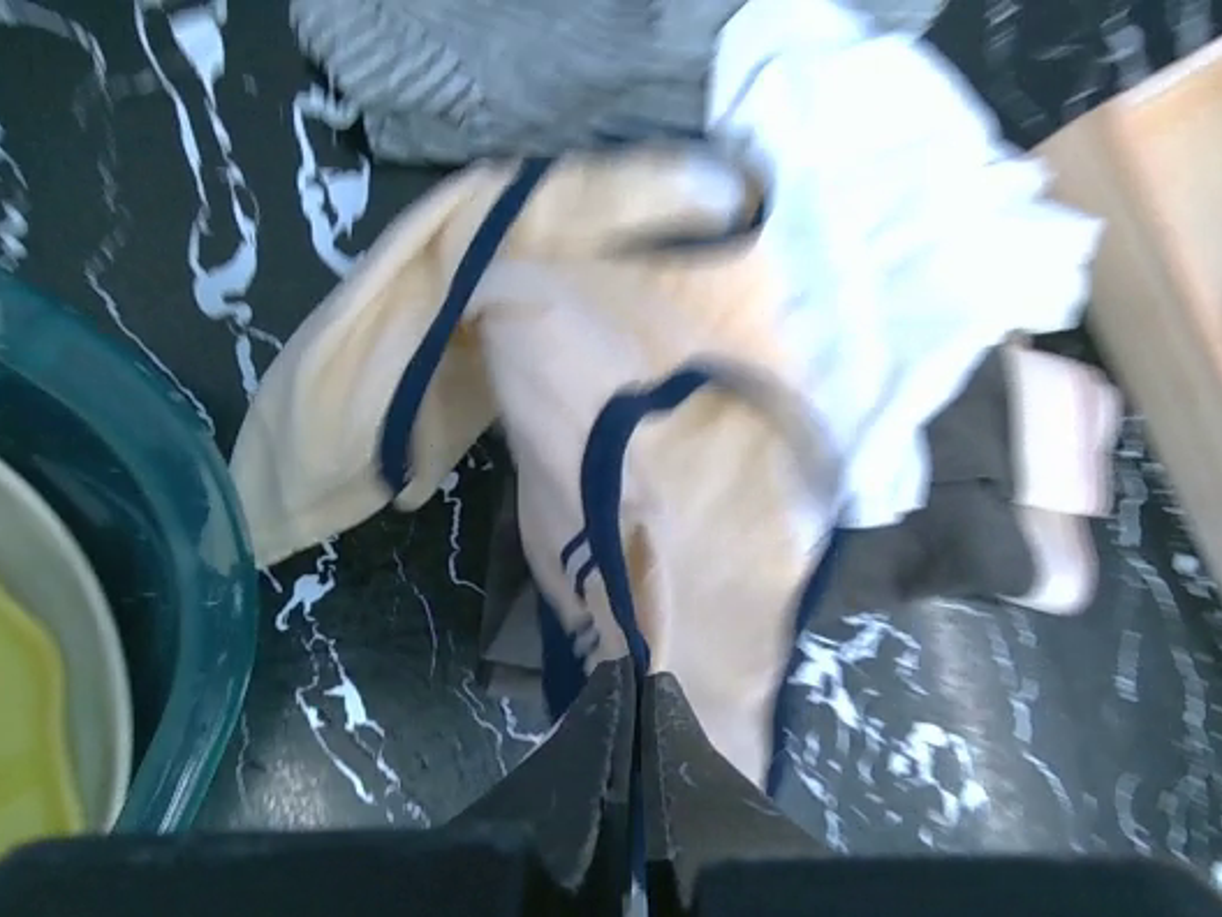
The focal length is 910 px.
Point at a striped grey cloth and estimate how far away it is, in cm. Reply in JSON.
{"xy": [450, 79], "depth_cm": 28.0}
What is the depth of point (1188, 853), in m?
0.37
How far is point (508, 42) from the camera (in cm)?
27.9
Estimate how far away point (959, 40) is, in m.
0.34
